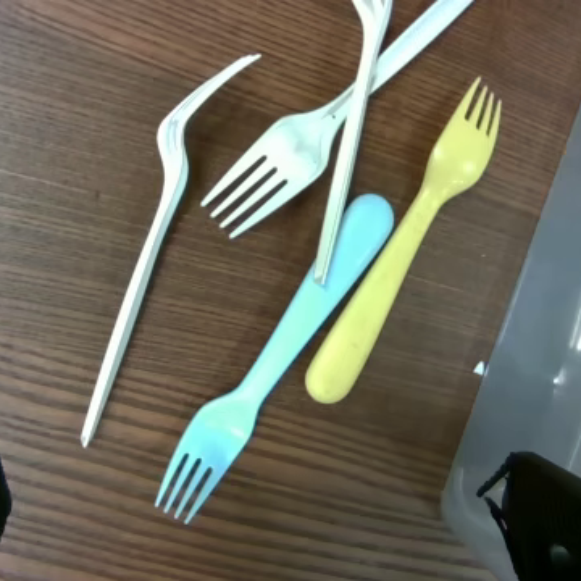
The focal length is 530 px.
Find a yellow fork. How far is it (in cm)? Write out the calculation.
Location: (462, 150)
Opposite edges: (321, 400), (493, 99)
Size in pixels = sqrt((493 - 321)^2 + (400 - 99)^2) = 347 px
Real size ≈ 15.6 cm
Distance = focal length * real size / size in pixels = 530 * 15.6 / 347 = 23.8 cm
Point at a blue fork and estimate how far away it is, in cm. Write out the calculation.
Location: (218, 430)
Opposite edges: (163, 509), (384, 200)
Size in pixels = sqrt((384 - 163)^2 + (509 - 200)^2) = 380 px
Real size ≈ 15.9 cm
Distance = focal length * real size / size in pixels = 530 * 15.9 / 380 = 22.2 cm
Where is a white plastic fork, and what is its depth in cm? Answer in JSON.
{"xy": [283, 160], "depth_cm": 20.4}
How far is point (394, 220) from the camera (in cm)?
23.3
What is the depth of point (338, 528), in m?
0.24
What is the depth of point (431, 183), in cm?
22.9
